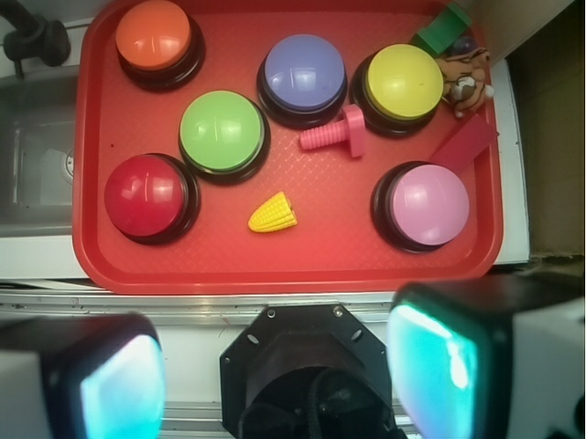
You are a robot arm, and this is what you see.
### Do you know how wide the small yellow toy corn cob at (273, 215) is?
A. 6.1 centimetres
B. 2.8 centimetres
B

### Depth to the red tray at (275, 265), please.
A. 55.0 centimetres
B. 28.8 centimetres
B

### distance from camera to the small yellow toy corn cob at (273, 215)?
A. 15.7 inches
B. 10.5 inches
B

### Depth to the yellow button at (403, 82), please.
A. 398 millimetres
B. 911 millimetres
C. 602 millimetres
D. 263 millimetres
D

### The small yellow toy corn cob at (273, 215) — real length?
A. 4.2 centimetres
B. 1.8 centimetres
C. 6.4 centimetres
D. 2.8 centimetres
A

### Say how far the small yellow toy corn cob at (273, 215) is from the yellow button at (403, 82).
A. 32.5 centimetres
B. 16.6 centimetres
B

